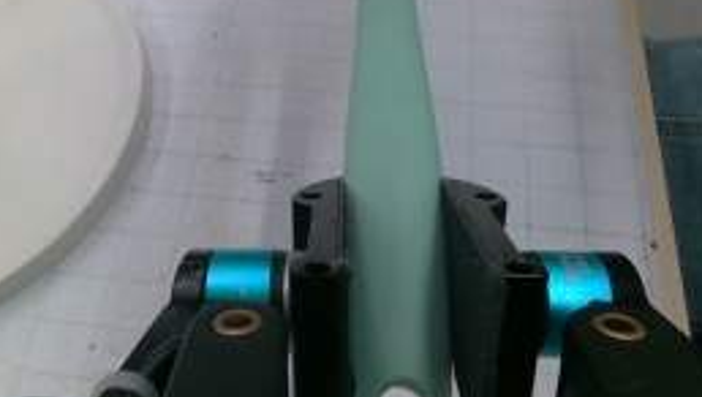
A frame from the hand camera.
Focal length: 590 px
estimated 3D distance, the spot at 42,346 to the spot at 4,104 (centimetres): 11.0
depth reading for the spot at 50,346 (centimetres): 22.1
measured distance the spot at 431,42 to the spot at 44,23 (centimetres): 18.5
